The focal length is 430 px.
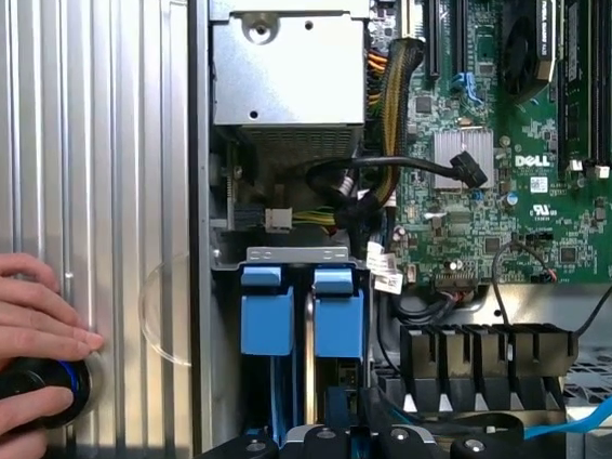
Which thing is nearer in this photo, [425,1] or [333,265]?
[333,265]

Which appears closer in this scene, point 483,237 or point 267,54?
point 267,54

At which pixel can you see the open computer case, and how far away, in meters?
[203,140], 0.174 meters

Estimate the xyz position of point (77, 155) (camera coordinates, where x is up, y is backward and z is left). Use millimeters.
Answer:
(61, -357, 189)

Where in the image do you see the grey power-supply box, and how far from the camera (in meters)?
(289, 68), 0.177 meters

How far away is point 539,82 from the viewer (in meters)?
0.256

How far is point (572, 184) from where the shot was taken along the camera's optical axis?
0.315 metres

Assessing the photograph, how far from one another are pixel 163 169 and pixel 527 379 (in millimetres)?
303

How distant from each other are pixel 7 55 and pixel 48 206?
0.129 metres

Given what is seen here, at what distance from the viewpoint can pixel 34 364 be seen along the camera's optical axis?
30.7 cm

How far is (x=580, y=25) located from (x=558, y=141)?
81mm

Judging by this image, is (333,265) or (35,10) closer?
(333,265)

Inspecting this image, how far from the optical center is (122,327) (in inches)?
13.88

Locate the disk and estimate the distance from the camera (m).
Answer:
(340, 314), 0.184 m

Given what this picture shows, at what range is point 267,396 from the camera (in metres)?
0.217

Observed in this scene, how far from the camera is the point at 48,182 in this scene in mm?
358

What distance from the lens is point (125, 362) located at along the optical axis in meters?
0.352

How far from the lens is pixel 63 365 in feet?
1.040

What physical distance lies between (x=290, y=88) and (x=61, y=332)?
0.872ft

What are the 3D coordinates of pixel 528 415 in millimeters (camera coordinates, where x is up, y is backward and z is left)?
(-106, -233, -127)
